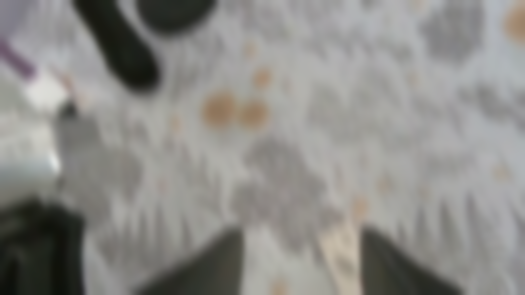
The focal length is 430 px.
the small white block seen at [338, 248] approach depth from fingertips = 0.09 m
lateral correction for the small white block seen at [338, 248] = Right
